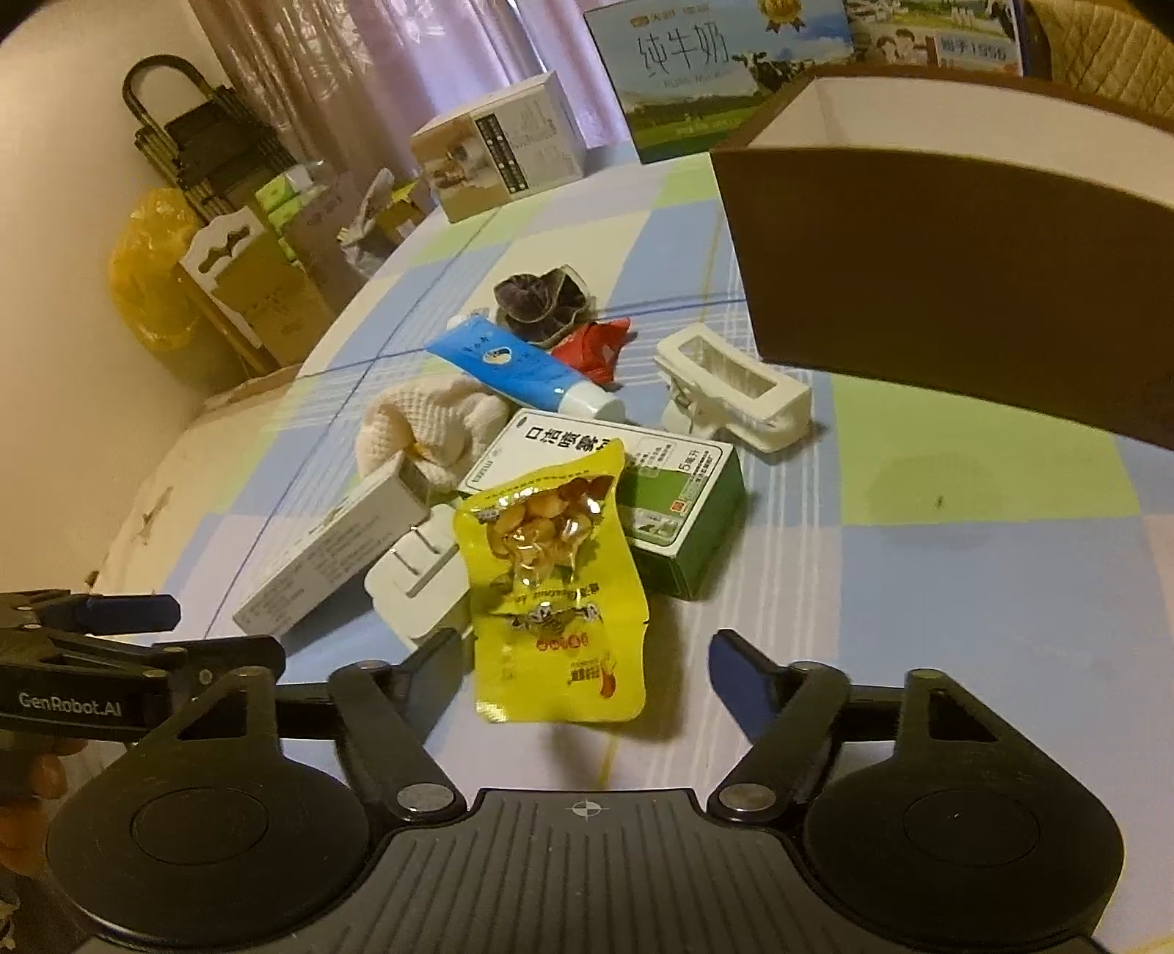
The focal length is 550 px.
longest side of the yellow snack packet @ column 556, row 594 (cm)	10
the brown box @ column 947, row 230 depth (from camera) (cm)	16
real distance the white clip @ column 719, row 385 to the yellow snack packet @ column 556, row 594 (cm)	12
